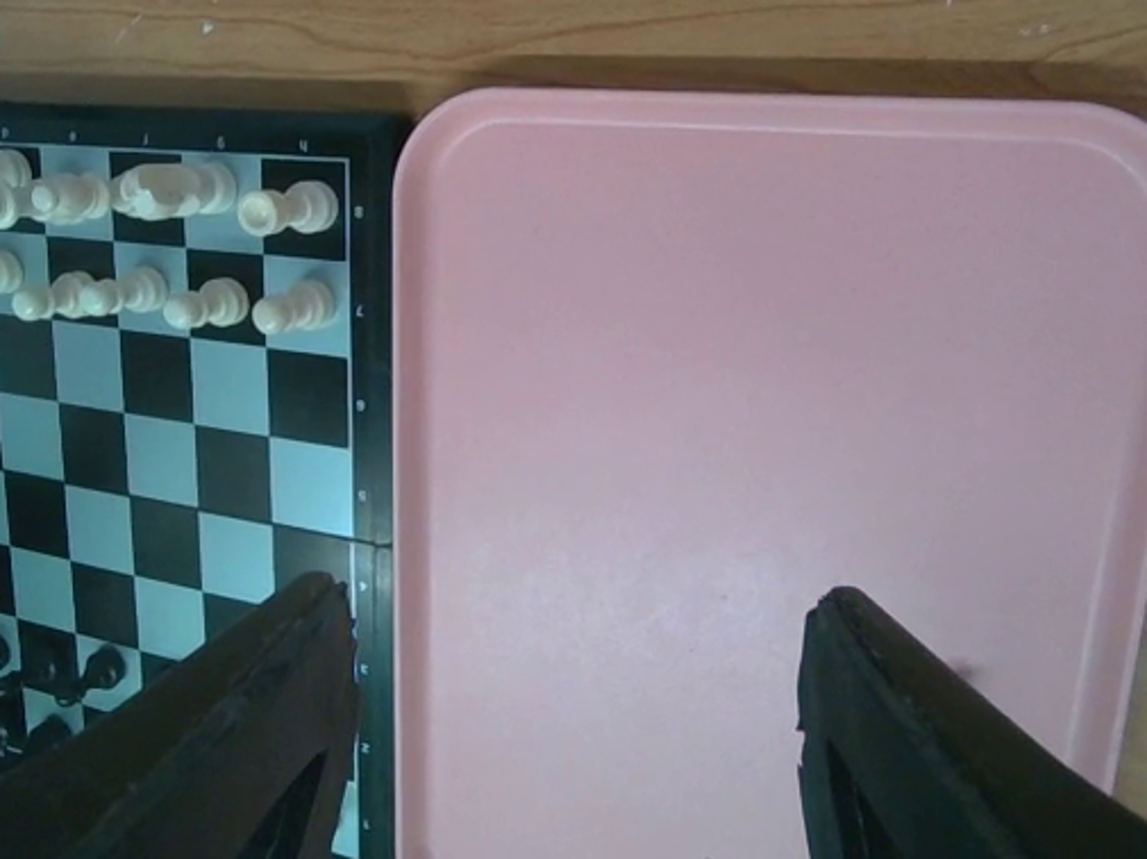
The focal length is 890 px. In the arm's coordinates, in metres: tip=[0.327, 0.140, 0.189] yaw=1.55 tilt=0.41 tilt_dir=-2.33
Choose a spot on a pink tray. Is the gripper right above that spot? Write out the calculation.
Pink tray: pixel (743, 355)
Going straight down, the gripper lands at: (777, 332)
Error right in the picture ≈ -0.009 m
Error up in the picture ≈ -0.008 m
Picture right, in the arm's axes = (cos(yaw), sin(yaw)) = (cos(1.55), sin(1.55)) = (0.021, 1.000)
Picture up, in the arm's axes = (-sin(yaw), cos(yaw)) = (-1.000, 0.021)
Move = error right × picture right + error up × picture up = -0.009 × (0.021, 1.000) + (-0.008) × (-1.000, 0.021) = (0.008, -0.009) m
Goal = tip + move = (0.327, 0.140) + (0.008, -0.009) = (0.335, 0.131) m
Distance to move = √(0.008² + (-0.009)²) = 0.012 m
Lined up (within 0.02 m)? 0.012 < 0.02, so yes
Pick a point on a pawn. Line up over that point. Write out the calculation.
Pawn: pixel (305, 310)
Going straight down, the gripper lands at: (777, 332)
Error right in the picture ≈ -0.143 m
Error up in the picture ≈ 0.003 m
Picture right, in the arm's axes = (cos(yaw), sin(yaw)) = (cos(1.55), sin(1.55)) = (0.021, 1.000)
Picture up, in the arm's axes = (-sin(yaw), cos(yaw)) = (-1.000, 0.021)
Move = error right × picture right + error up × picture up = -0.143 × (0.021, 1.000) + 0.003 × (-1.000, 0.021) = (-0.006, -0.143) m
Goal = tip + move = (0.327, 0.140) + (-0.006, -0.143) = (0.321, -0.003) m
Distance to move = √((-0.006)² + (-0.143)²) = 0.143 m
Lined up to begin with (within 0.02 m)? 0.143 ≥ 0.02, so no
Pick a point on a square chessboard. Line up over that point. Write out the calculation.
Square chessboard: pixel (71, 487)
Going straight down, the gripper lands at: (777, 332)
Error right in the picture ≈ -0.261 m
Error up in the picture ≈ -0.074 m
Picture right, in the arm's axes = (cos(yaw), sin(yaw)) = (cos(1.55), sin(1.55)) = (0.021, 1.000)
Picture up, in the arm's axes = (-sin(yaw), cos(yaw)) = (-1.000, 0.021)
Move = error right × picture right + error up × picture up = -0.261 × (0.021, 1.000) + (-0.074) × (-1.000, 0.021) = (0.069, -0.263) m
Goal = tip + move = (0.327, 0.140) + (0.069, -0.263) = (0.396, -0.123) m
Distance to move = √(0.069² + (-0.263)²) = 0.272 m
Lined up to begin with (within 0.02 m)? 0.272 ≥ 0.02, so no
